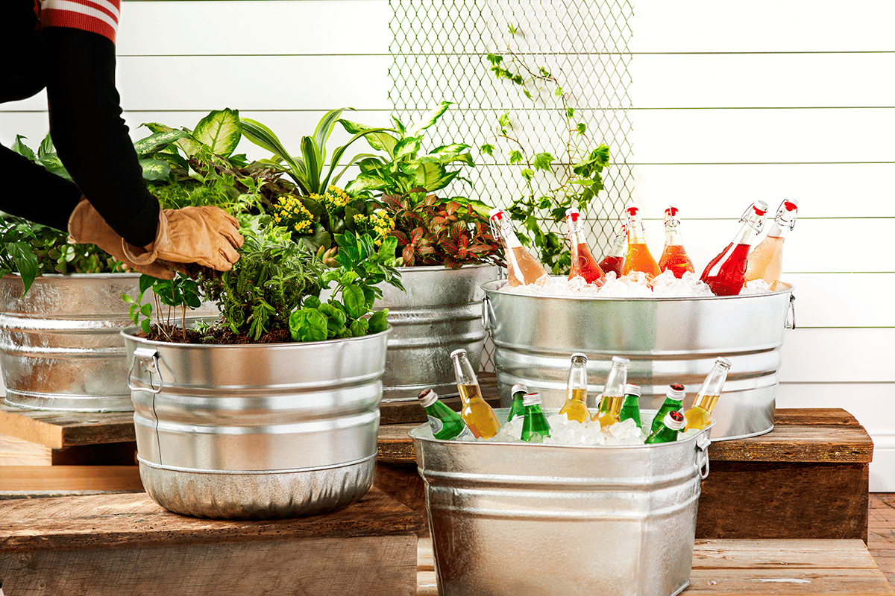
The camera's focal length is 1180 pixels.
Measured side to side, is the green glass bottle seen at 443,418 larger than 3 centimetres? Yes.
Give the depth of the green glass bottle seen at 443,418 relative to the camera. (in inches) Approx. 84.4 inches.
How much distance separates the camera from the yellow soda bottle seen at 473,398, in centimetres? Approx. 226.4 centimetres.
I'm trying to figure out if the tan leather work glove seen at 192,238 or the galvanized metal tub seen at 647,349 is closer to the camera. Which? The tan leather work glove.
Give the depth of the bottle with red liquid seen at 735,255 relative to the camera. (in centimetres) Approx. 258.8 centimetres.
